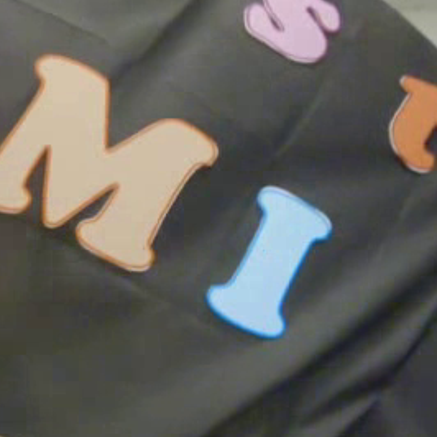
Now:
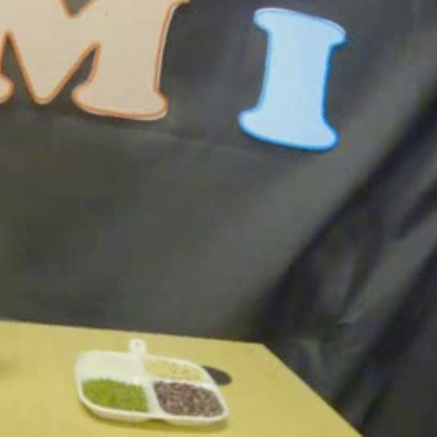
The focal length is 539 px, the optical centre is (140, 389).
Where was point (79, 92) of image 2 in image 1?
[83, 227]
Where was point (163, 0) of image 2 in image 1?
[190, 158]
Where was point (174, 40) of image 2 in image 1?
[183, 200]
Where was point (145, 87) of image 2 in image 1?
[140, 240]
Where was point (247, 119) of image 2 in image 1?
[215, 293]
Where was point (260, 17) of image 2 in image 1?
[264, 195]
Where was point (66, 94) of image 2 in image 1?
[72, 225]
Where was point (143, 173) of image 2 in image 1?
[110, 317]
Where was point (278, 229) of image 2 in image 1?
[204, 393]
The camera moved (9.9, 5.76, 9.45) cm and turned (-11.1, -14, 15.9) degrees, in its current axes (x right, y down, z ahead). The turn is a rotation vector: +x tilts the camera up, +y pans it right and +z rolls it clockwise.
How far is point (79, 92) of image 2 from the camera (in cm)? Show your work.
Same point in image 1: (83, 227)
Lens distortion: too large to triangulate
Depth by eye ≈ 69.2 cm
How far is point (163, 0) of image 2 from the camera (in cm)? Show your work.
Same point in image 1: (190, 158)
Lens distortion: too large to triangulate
Depth by eye ≈ 63.6 cm
